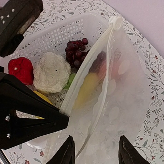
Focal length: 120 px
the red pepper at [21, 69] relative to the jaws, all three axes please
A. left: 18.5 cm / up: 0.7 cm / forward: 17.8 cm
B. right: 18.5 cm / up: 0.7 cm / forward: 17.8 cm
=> A
